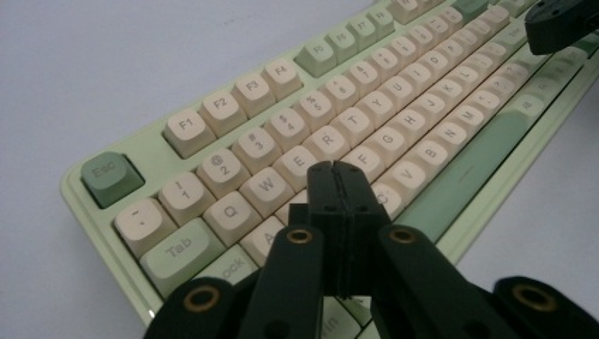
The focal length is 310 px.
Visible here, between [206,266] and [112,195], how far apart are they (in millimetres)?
49

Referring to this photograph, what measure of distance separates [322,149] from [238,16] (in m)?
0.172

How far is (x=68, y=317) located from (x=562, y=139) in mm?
289

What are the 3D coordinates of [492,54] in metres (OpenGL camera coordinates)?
(0.123, 0.074, -0.195)

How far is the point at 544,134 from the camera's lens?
17.0cm

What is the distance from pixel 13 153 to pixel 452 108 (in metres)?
0.249

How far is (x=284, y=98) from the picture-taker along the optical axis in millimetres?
165

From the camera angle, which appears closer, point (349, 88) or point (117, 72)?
point (349, 88)

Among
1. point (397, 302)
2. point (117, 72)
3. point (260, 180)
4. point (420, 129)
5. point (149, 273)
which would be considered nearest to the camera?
point (397, 302)

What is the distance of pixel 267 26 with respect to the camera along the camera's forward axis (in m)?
0.249

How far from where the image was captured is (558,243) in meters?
0.158

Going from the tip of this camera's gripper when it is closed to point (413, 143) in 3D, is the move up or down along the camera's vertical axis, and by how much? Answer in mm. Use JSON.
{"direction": "up", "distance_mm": 21}

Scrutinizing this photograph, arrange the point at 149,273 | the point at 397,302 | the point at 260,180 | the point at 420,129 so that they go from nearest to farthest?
the point at 397,302
the point at 149,273
the point at 260,180
the point at 420,129

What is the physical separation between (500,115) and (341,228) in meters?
0.148

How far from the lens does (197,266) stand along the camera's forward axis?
0.115m

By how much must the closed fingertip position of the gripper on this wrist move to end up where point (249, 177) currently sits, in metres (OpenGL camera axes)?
(-0.032, 0.004, -0.024)

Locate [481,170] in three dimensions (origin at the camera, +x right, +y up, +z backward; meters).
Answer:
(0.087, 0.000, -0.147)

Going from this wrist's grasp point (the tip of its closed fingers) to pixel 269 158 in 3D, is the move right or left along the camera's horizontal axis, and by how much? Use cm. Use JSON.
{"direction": "left", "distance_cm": 2.4}

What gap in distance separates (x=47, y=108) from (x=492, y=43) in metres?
0.290

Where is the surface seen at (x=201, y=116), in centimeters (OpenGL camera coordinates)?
(-4.7, 2.6, -14.8)

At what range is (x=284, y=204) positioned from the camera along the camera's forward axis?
13.4 cm

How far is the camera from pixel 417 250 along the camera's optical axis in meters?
0.065

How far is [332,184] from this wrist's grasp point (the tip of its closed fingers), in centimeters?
2.8

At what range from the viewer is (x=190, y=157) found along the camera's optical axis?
14.1 centimetres

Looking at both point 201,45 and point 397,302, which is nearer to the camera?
point 397,302

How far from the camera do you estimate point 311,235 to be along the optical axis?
7.0cm

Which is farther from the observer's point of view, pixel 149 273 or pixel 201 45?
pixel 201 45
